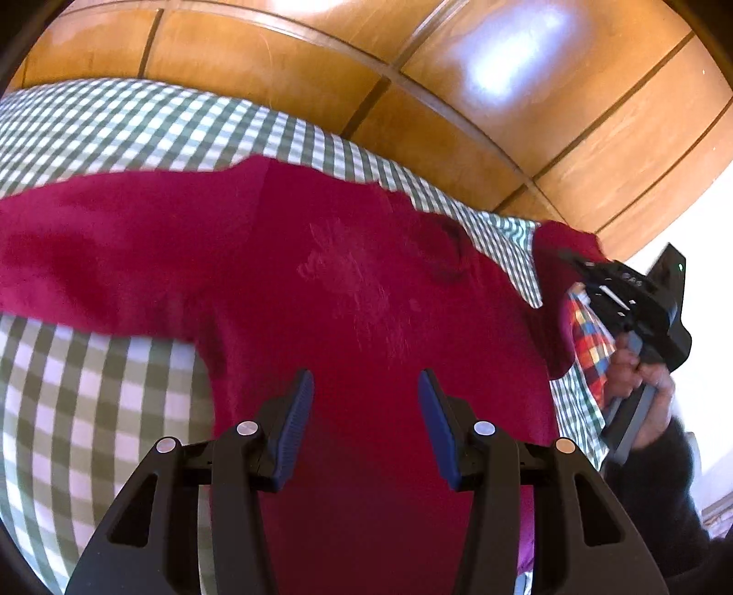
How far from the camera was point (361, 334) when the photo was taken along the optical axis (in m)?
0.203

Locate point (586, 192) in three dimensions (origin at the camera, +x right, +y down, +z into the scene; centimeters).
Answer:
(54.9, -28.2, 50.6)

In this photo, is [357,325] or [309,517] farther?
[357,325]

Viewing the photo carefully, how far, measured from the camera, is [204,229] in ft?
0.559

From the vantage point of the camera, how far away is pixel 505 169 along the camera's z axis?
46.5cm

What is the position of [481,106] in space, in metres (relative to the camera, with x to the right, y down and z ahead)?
(0.188, -0.326, 0.350)

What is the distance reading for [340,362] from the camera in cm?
18.1

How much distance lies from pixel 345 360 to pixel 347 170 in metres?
0.240

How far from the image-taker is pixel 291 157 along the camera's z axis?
270 millimetres

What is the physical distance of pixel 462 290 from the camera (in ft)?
1.037

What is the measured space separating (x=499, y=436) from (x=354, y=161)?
35.5 cm

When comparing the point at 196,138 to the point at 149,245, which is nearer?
the point at 149,245

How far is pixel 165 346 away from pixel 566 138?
26.78 inches

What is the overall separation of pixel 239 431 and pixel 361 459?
11.0cm

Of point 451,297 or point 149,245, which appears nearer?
point 149,245

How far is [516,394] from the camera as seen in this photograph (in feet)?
0.941

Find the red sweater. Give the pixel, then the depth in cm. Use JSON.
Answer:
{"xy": [347, 283], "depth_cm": 21.8}

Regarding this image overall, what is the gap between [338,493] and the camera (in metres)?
0.137
